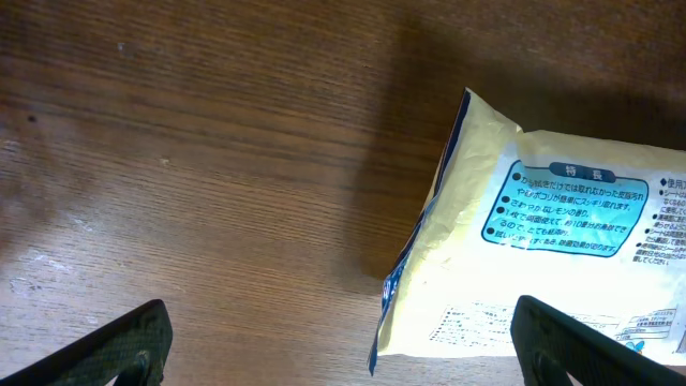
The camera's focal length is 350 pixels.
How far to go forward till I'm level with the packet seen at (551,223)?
1.7 inches.
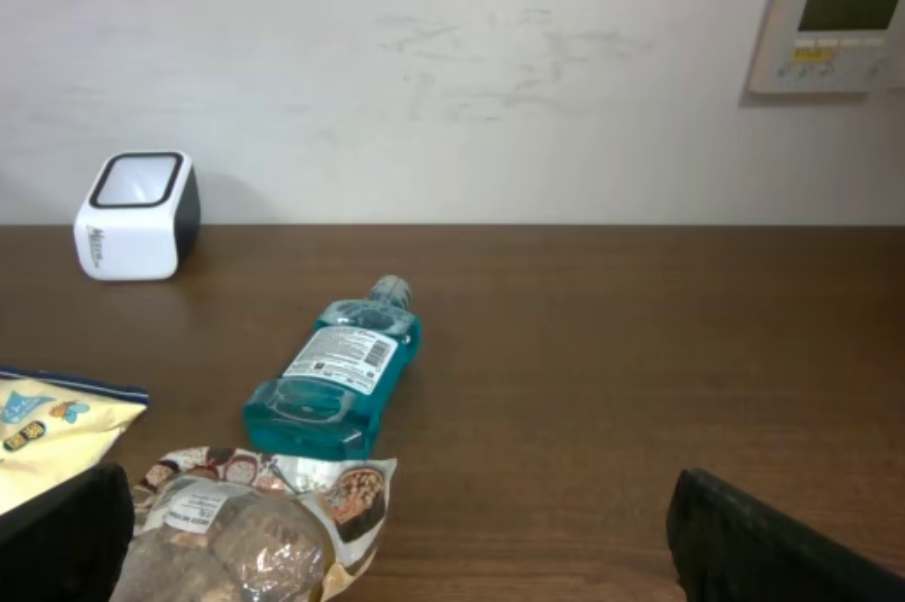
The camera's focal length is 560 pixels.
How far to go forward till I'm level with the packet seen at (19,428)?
6.6 inches.
